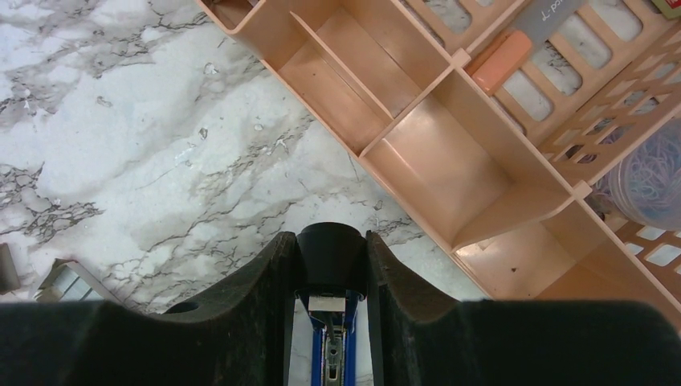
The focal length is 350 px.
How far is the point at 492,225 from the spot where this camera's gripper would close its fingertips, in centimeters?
9.9

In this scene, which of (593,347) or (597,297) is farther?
(597,297)

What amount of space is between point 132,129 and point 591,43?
0.32 metres

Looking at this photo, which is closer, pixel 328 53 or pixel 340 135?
pixel 328 53

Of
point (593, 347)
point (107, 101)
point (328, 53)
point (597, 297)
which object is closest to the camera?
point (593, 347)

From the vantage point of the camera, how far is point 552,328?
32 mm

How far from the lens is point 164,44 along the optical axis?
246 millimetres

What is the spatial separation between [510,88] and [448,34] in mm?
55

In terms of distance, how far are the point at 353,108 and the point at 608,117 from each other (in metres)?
0.14

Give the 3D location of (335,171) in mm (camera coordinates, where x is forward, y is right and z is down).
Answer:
(249, -5, -17)

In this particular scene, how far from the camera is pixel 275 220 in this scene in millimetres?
257

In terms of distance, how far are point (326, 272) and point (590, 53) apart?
22.9 cm

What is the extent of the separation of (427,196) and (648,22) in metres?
0.18

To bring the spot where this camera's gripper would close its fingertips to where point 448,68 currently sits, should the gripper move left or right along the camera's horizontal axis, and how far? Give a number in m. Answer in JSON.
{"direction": "right", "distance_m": 0.051}

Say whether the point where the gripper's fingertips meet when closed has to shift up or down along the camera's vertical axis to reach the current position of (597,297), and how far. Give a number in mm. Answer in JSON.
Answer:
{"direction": "down", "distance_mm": 43}

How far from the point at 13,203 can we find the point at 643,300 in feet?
1.41

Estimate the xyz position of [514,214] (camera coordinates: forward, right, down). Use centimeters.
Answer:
(18.3, 9.1, 1.0)

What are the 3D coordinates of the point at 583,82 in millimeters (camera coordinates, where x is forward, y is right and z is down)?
(226, 158, -74)

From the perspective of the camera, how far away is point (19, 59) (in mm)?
255

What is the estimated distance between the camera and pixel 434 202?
0.724 feet

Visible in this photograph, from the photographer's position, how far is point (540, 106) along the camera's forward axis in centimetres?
23.2

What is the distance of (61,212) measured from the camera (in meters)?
0.27

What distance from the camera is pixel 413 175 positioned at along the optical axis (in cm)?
22.0

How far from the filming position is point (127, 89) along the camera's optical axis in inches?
9.93

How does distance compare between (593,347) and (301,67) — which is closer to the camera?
(593,347)

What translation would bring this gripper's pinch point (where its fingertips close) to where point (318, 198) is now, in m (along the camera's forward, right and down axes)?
(0.104, -0.012, -0.017)

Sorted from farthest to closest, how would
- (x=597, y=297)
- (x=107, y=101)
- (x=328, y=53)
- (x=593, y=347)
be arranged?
1. (x=107, y=101)
2. (x=597, y=297)
3. (x=328, y=53)
4. (x=593, y=347)
